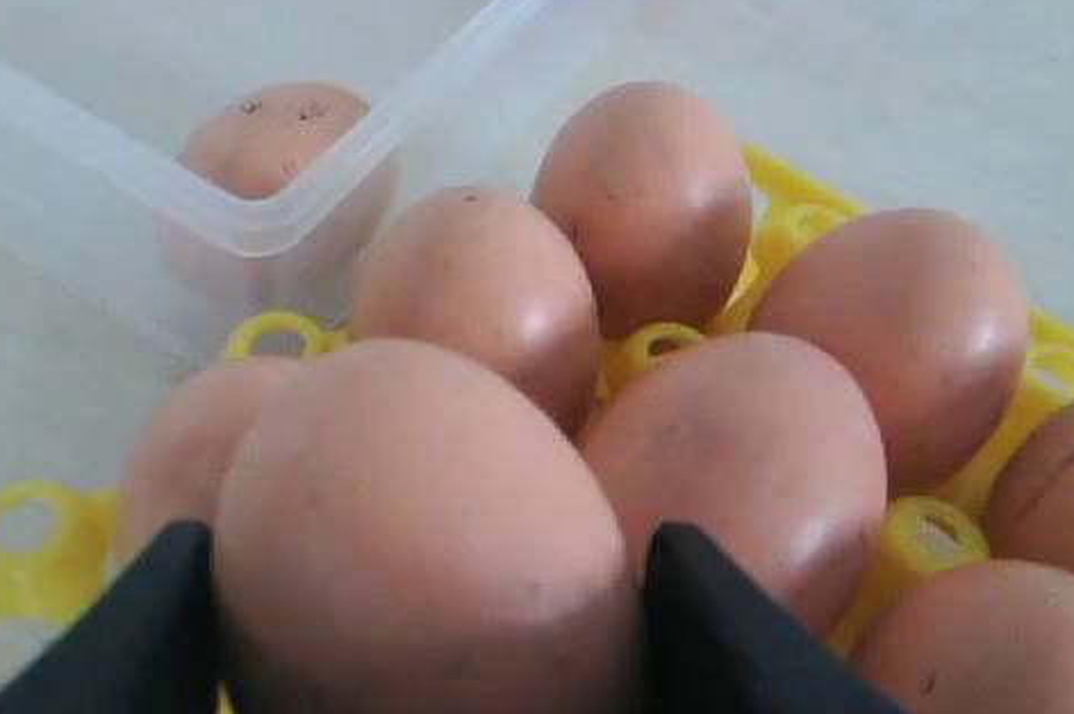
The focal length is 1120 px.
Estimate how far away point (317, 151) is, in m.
0.223
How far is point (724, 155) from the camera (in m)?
0.206
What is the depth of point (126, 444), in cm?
22.9
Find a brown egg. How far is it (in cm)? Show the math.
Pixel: (426, 590)
Edges: (221, 618), (638, 618)
Span in the image = 638 - 221 = 417 px
Real span ≈ 3.7 cm
Distance from the camera = focal length × real span / span in the image = 1120 × 3.7 / 417 = 9.9 cm
